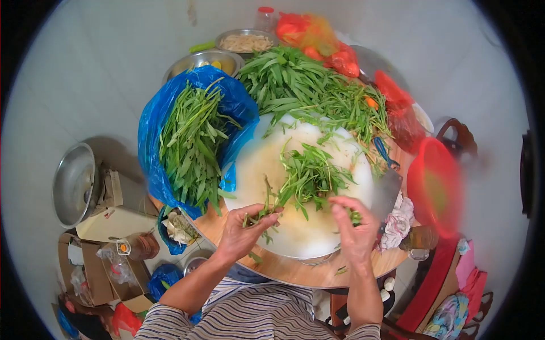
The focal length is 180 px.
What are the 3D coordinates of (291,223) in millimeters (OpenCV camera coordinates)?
(58, 117, 401)

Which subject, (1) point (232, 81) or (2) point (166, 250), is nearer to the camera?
(1) point (232, 81)

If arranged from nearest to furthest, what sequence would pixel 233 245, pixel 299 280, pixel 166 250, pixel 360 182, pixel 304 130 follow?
pixel 233 245 < pixel 299 280 < pixel 360 182 < pixel 304 130 < pixel 166 250

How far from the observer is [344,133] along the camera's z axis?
0.499 meters

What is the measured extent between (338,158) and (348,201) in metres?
0.249

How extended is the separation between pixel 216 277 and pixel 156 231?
1.029 meters

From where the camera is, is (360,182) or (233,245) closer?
(233,245)

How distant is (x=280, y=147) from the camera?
47.1 cm

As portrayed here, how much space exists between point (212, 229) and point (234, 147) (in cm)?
21.3

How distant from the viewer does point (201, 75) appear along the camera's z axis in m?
0.363

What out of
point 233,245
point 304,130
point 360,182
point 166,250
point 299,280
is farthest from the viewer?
point 166,250

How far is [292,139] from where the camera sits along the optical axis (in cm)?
47.9

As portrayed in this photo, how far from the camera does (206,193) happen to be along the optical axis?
1.360 feet

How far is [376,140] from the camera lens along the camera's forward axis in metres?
0.524

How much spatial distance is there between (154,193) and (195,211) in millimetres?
112

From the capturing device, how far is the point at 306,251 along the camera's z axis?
0.381 meters

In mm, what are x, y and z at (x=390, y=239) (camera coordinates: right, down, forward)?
(360, 191, 385)

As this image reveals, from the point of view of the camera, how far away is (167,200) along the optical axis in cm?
34.4

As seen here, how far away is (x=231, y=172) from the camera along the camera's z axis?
43.4 cm

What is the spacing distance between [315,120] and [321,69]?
0.184 metres

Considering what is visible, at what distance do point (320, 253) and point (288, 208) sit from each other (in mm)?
141

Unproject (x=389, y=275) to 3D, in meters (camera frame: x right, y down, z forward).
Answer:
(0.652, 0.540, 0.634)

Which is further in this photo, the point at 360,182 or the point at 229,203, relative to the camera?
the point at 360,182
